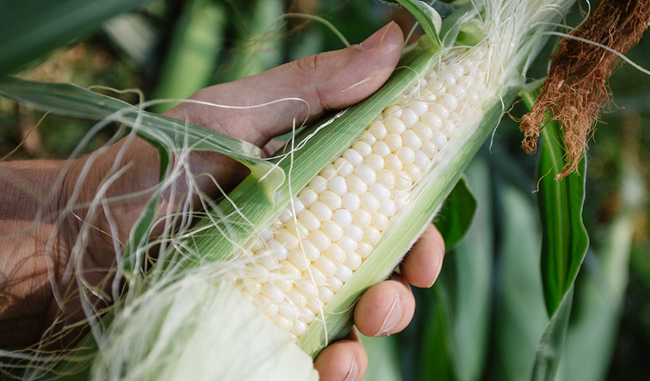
lens-to-corn cob at (357, 197) distance: 16 cm
d(the corn cob at (357, 197), pixel (351, 92)): 5 cm
depth order pixel (351, 92) vs pixel (167, 145) - farther: pixel (351, 92)
pixel (135, 167) distance to camera: 18 cm
measured depth of pixel (508, 71): 18 cm
